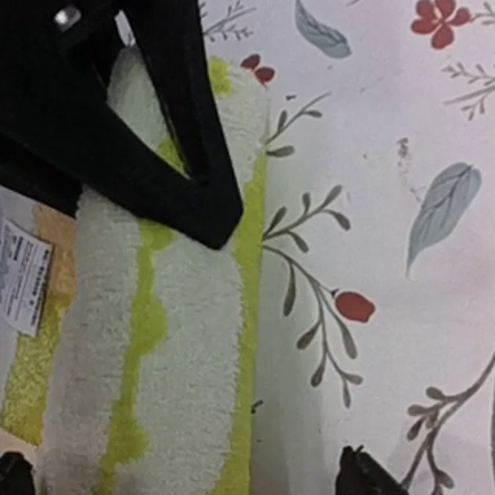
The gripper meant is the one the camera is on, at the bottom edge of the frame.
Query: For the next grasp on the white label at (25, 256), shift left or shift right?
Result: Should be left.
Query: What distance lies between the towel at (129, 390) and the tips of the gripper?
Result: It measures 2.1 cm.
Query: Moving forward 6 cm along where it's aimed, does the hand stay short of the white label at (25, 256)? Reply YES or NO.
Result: YES.
